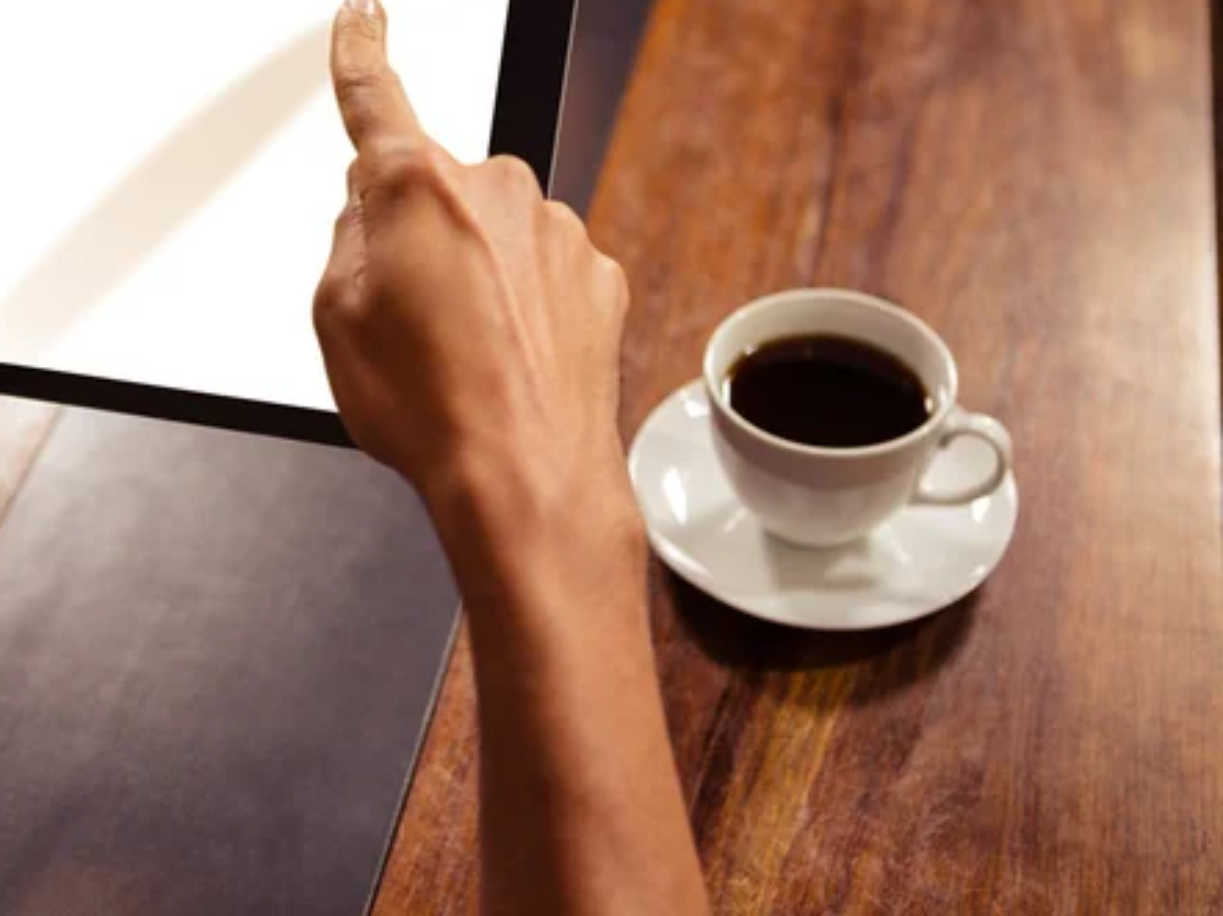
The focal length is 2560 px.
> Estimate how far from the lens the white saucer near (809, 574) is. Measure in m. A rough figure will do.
approximately 0.94 meters
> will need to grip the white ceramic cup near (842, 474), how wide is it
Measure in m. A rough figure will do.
approximately 0.09 meters
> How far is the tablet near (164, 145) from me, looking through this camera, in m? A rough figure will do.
approximately 0.91 meters
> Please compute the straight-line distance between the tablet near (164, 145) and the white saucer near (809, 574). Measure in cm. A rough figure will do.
approximately 28 centimeters
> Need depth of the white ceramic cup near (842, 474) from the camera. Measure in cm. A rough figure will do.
approximately 89 centimeters
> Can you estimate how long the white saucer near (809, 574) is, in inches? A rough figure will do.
approximately 5 inches
